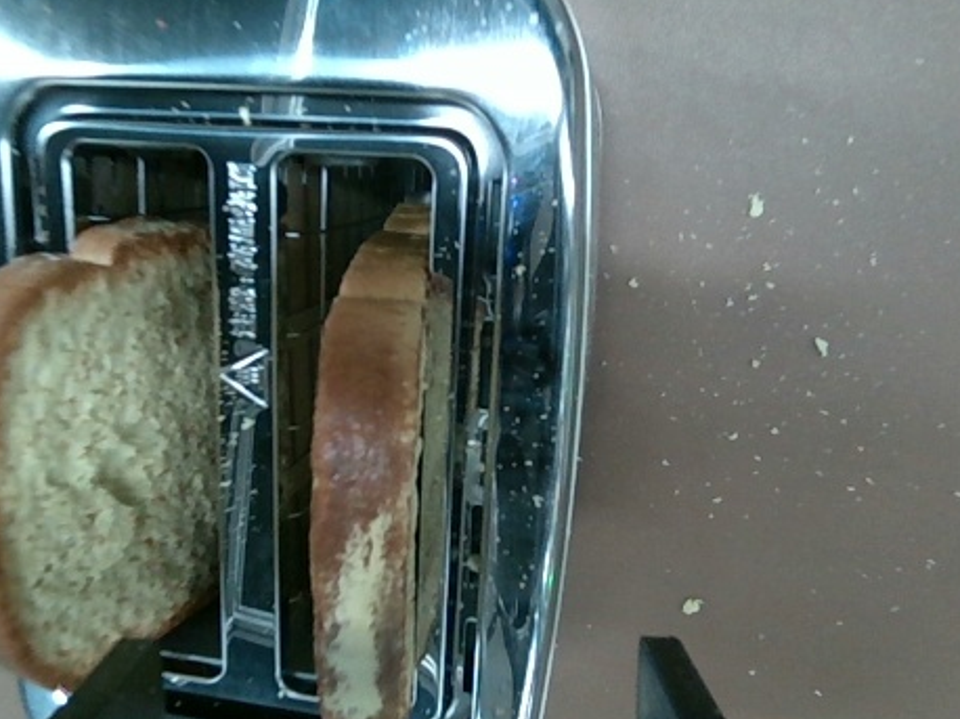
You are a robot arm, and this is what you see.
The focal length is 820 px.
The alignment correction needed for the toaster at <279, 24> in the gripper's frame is 2.6 cm to the left and 13.0 cm up.
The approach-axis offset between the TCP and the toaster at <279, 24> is 1.8 cm.
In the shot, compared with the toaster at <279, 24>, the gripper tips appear lower.
